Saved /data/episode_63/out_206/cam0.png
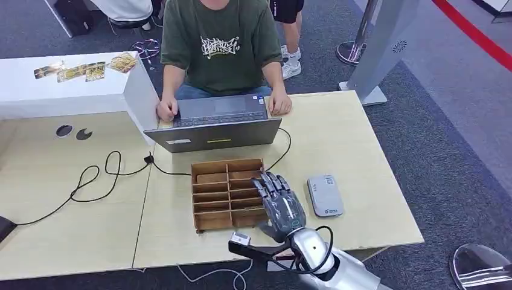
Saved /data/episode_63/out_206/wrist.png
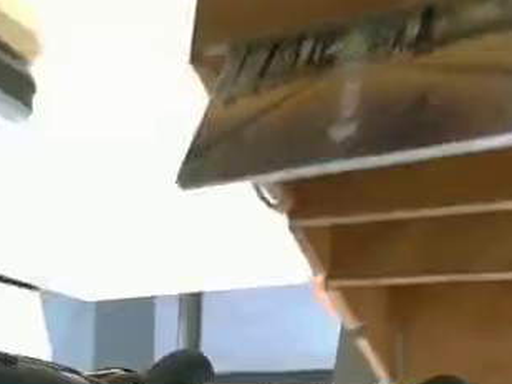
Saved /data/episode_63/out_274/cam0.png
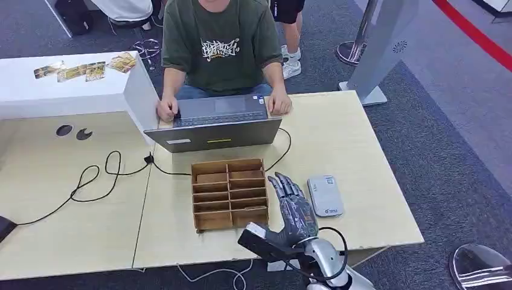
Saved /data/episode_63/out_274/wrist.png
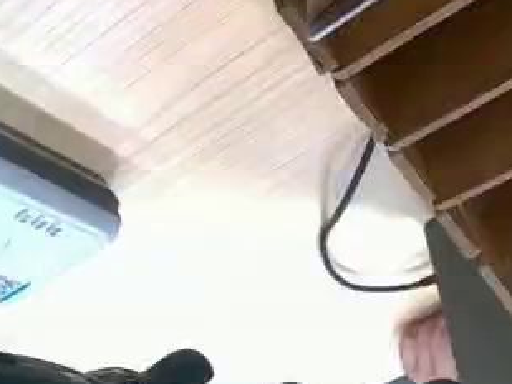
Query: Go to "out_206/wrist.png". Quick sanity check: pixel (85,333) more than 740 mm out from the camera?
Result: Yes.
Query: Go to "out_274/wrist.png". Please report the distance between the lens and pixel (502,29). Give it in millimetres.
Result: Around 192 mm.
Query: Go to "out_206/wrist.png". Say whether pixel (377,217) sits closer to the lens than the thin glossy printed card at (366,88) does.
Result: No.
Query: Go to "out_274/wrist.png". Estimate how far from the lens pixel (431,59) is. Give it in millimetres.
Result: Estimated at 202 mm.
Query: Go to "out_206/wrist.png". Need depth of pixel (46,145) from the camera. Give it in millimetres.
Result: About 398 mm.
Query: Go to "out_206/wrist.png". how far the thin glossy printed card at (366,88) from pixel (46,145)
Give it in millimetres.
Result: Somewhere around 315 mm.
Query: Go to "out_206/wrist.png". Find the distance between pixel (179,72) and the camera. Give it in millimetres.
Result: About 323 mm.
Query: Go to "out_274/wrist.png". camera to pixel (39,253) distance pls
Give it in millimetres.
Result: The camera is 333 mm from pixel (39,253).
